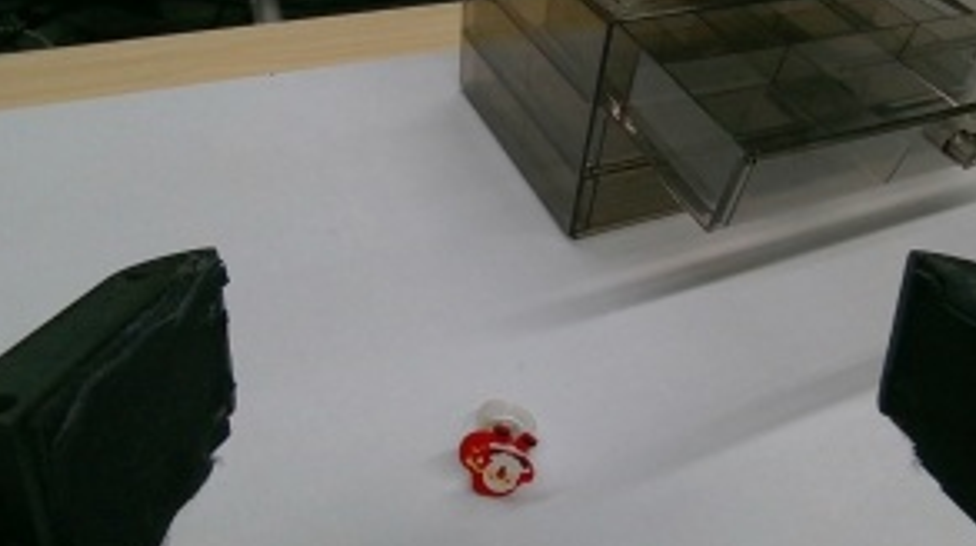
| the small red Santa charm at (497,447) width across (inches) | 0.9 |
